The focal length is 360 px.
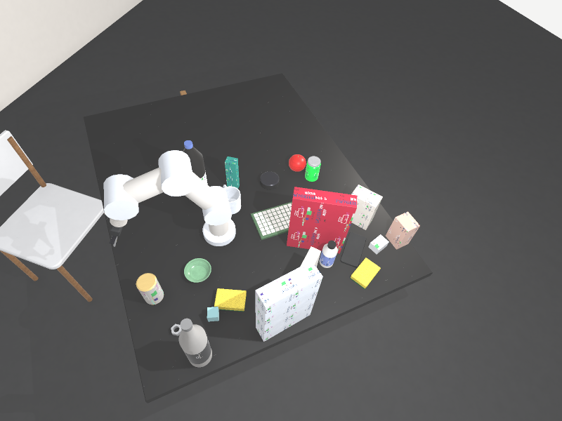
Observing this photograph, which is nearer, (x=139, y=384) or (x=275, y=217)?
(x=275, y=217)

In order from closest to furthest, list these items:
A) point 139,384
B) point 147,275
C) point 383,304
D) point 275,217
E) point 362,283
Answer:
point 147,275 → point 362,283 → point 275,217 → point 139,384 → point 383,304

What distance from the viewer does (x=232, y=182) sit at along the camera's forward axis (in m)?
1.556

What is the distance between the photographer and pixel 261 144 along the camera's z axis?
1780 millimetres

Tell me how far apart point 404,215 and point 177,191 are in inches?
33.22

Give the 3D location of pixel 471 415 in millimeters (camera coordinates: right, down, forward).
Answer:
(992, 1069, 1904)

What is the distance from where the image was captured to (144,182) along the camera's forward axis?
1.100 metres

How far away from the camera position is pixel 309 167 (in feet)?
5.190

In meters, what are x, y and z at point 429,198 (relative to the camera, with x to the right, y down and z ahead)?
(1.124, -0.093, 2.758)

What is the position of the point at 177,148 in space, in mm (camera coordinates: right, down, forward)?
(-492, -295, 1732)

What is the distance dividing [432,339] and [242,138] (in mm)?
1578

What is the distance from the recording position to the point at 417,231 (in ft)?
8.431

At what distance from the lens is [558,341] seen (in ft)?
7.089

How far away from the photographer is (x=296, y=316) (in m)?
1.204

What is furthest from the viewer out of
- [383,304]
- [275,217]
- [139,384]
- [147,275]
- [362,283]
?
[383,304]

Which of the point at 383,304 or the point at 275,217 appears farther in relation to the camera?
the point at 383,304

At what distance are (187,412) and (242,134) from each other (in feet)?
4.687

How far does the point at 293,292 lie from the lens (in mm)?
1010

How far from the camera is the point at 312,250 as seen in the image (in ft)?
4.132

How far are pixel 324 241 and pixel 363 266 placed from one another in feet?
0.571

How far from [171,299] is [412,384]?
1439mm

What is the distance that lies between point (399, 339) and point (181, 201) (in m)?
1.473
